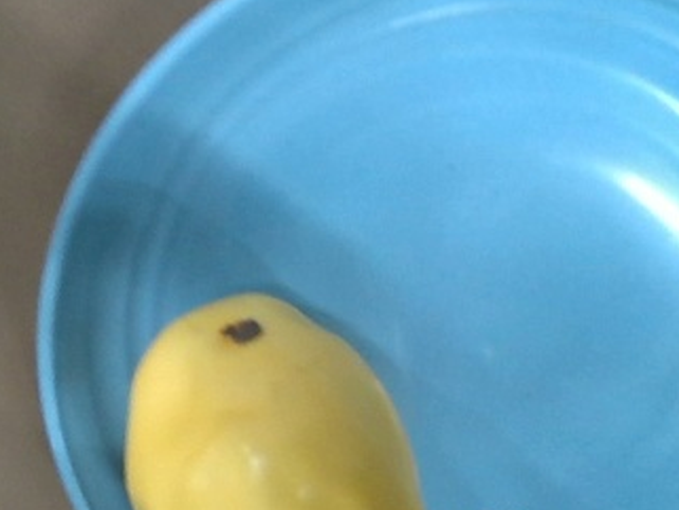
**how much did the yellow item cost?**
Can't tell from the photo.

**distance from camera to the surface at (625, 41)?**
0.167 m.

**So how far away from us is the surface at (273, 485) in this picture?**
0.142 m.

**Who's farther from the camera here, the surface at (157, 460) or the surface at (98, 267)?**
The surface at (98, 267).

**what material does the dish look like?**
It looks like shiny plastic.

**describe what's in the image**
A smooth yellow fruit or vegetable with a dark spot near its end sits near the edge of a round blue dish on a brownish surface.

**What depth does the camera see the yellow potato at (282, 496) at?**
0.142 m.

